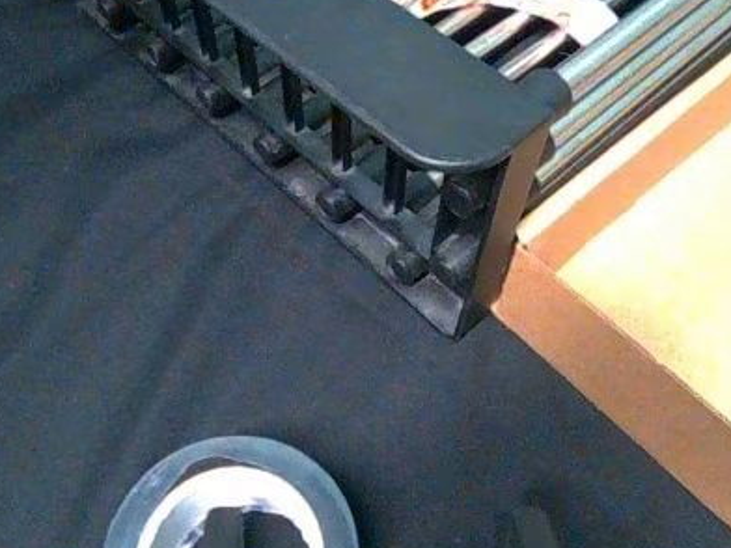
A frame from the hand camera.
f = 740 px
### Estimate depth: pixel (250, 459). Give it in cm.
about 17 cm

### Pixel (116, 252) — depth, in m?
about 0.24 m

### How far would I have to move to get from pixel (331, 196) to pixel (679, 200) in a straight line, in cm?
about 12 cm

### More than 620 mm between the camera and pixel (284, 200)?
no

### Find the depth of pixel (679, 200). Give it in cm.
about 25 cm

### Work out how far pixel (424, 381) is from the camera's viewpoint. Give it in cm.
about 21 cm

